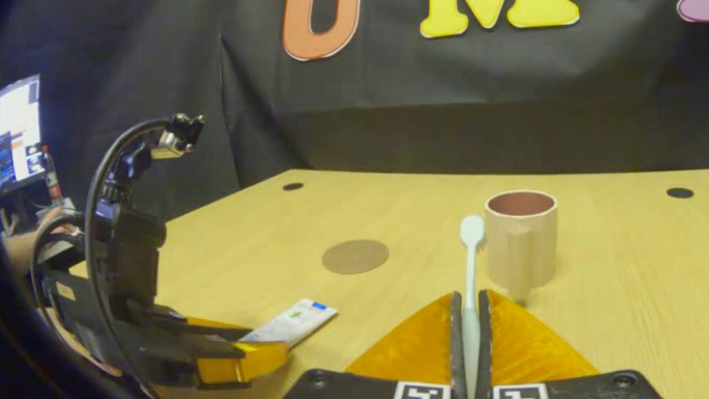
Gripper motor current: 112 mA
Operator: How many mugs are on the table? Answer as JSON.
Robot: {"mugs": 1}
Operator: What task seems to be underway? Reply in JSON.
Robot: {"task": "stirring or placing a spoon in a mug"}
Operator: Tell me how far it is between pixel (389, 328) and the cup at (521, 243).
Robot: 159 millimeters
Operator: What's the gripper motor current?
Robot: The gripper motor current is 112 mA.
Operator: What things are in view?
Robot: Mug, light spoon-like utensil, round coaster, white packet, robot grippers, wooden table, colourful letters, screen
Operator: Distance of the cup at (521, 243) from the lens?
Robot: 266 millimeters
